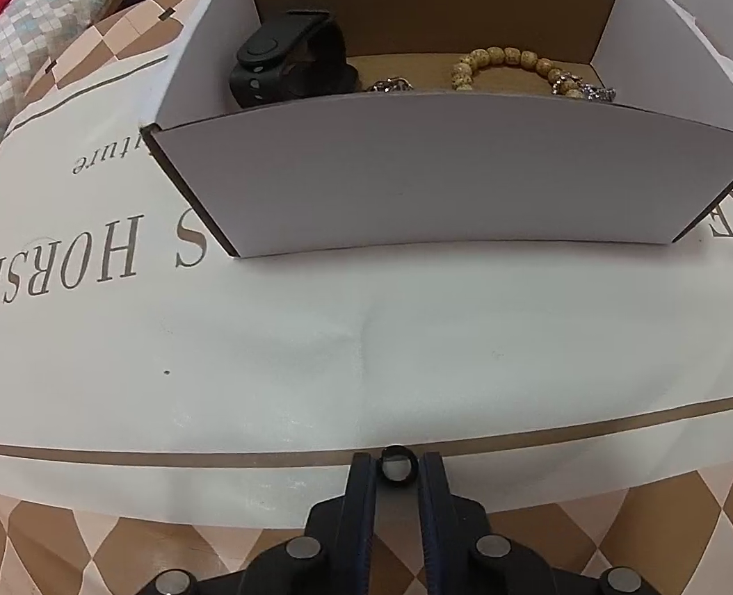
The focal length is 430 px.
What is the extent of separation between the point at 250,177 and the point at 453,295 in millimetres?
75

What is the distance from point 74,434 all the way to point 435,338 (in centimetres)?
14.4

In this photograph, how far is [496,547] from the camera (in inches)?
2.65

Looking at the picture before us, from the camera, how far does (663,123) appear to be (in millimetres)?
84

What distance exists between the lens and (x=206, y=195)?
116 mm

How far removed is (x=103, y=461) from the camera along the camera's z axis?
12.9cm

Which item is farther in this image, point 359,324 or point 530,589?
point 359,324

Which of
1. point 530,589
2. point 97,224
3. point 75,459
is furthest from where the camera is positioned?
point 97,224

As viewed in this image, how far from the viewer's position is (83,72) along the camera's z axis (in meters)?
0.230

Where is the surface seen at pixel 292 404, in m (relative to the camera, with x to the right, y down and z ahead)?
(-0.024, 0.034, 0.132)

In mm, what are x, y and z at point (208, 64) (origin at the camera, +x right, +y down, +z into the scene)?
(-52, -77, 117)

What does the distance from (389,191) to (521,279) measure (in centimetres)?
5.7

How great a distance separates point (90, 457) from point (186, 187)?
106mm

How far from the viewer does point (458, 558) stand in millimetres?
68

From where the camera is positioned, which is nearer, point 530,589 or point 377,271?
point 530,589

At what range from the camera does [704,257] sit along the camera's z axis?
140 millimetres

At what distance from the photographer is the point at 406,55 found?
0.624ft
